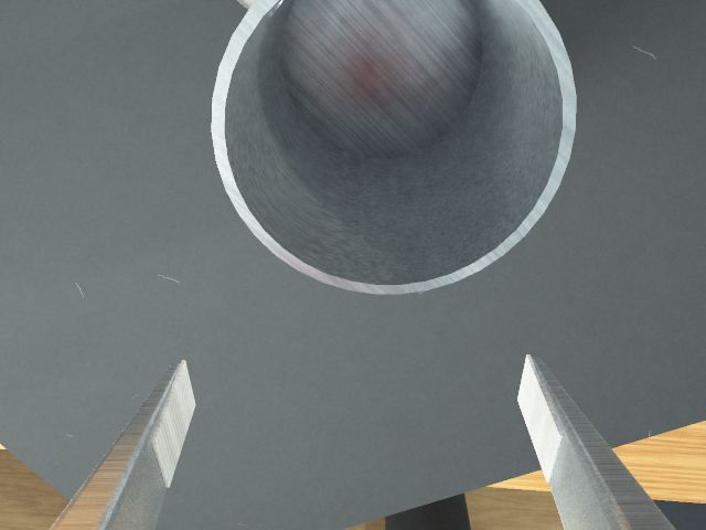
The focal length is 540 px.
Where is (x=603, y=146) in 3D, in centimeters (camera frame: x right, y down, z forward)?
(10.6, -5.0, 23.1)

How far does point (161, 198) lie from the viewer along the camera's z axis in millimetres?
247

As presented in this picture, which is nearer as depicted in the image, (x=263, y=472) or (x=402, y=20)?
(x=402, y=20)

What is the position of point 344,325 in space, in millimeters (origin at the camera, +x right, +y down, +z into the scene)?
(-4, 31, 282)

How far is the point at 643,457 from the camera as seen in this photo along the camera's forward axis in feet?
1.081

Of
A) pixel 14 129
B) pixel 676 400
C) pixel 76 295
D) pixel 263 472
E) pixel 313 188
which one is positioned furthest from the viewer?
pixel 263 472

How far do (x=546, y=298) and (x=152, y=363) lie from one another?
21.1 cm

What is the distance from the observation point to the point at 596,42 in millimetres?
210

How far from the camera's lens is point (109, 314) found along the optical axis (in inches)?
11.09

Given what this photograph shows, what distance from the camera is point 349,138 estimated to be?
227 millimetres

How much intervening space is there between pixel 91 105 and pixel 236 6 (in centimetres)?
7.5

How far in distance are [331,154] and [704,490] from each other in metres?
0.322

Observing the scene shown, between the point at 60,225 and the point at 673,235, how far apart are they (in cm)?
28.6

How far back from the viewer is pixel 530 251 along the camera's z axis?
0.845 ft

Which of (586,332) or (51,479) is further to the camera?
(51,479)

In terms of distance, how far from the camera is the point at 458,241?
15.5 cm

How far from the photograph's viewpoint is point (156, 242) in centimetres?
25.9
